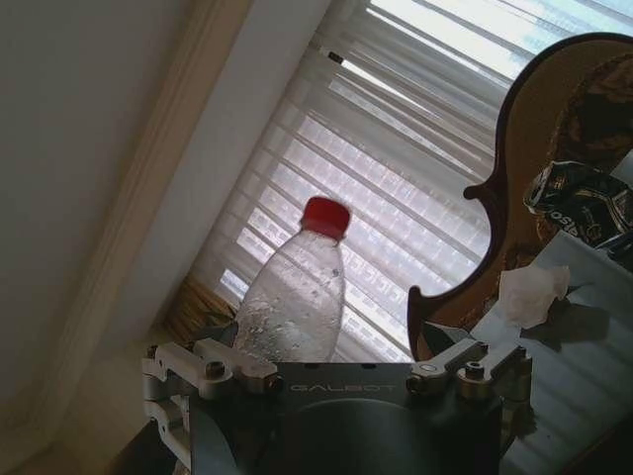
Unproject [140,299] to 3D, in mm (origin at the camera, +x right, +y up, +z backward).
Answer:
(-1160, -398, -2613)

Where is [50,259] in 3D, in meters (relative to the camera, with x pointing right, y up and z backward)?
(-1.385, -0.101, -2.033)

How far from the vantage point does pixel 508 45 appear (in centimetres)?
217.8

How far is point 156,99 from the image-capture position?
198.9cm

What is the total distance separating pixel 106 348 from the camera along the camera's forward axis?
2610 mm

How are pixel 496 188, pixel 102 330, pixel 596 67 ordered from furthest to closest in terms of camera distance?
pixel 102 330, pixel 496 188, pixel 596 67

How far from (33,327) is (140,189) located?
103.5cm

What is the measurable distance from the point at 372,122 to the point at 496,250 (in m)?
1.210

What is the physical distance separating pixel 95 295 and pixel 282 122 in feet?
5.503

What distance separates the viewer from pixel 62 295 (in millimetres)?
2279

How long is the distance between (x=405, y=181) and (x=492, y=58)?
851 millimetres

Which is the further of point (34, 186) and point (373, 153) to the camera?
point (373, 153)

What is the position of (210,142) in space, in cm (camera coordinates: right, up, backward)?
(-57.9, 55.5, -219.4)

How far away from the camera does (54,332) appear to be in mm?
2422

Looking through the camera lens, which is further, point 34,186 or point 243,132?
point 243,132

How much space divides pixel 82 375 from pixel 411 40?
3037mm

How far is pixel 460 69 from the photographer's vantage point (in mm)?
2299

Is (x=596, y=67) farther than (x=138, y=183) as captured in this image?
No

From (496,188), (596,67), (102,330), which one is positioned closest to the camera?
(596,67)

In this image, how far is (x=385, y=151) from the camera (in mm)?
2510

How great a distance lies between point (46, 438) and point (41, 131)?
233.1 cm

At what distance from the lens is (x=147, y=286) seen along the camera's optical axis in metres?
2.589

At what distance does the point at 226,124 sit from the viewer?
7.280 ft
